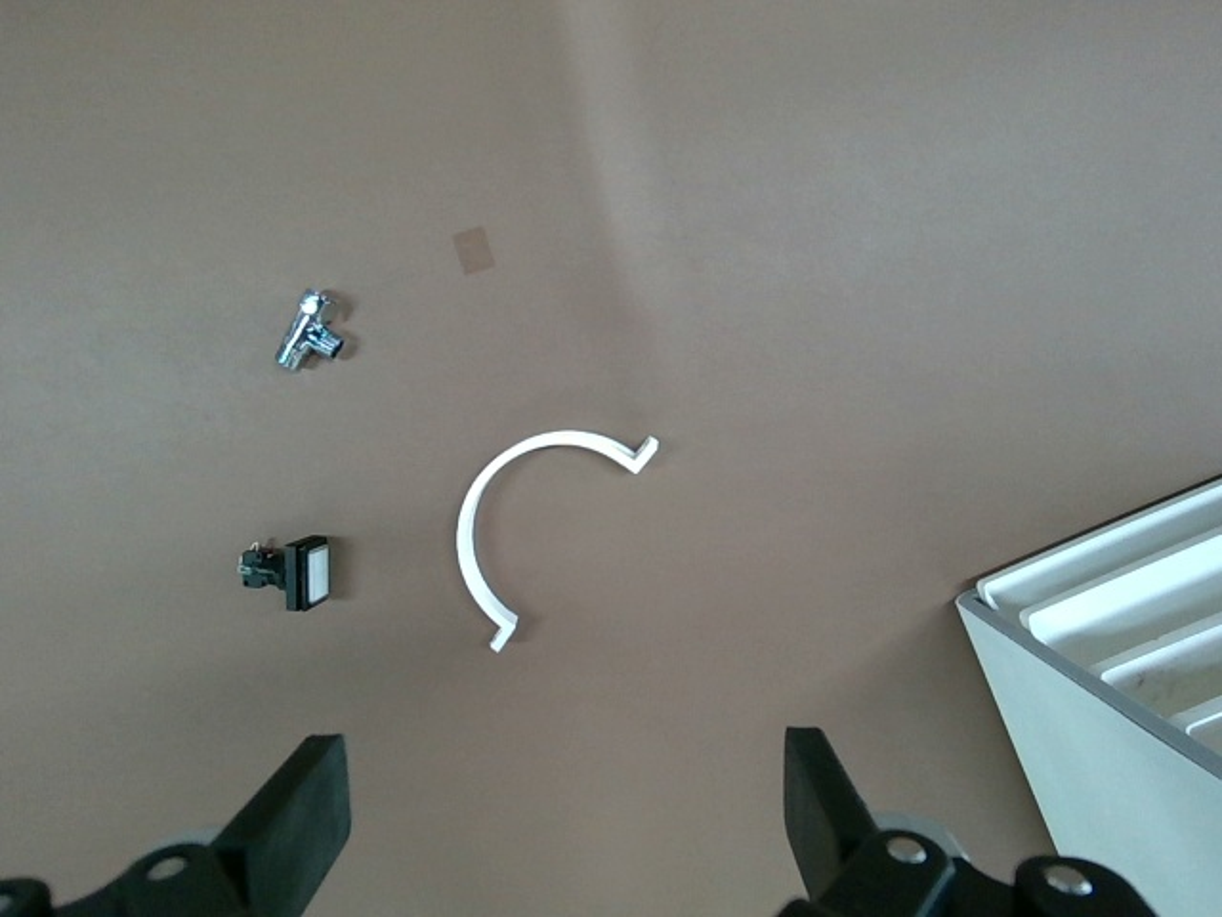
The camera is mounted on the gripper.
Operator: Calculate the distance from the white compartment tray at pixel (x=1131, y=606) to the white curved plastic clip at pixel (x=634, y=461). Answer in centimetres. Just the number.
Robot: 34.8
